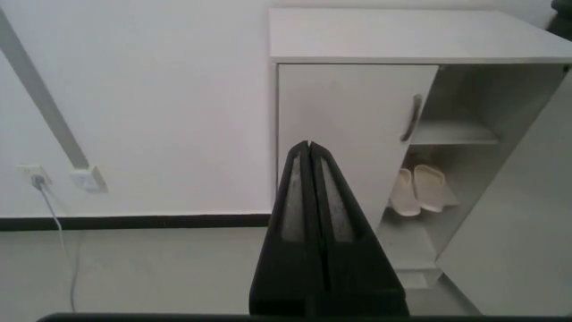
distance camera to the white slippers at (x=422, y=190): 69.6 cm
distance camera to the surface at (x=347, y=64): 37.5 cm
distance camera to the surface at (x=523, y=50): 39.2 cm
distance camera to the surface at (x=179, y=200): 90.8 cm
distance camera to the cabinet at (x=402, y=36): 42.3 cm
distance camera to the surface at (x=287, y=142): 44.7 cm
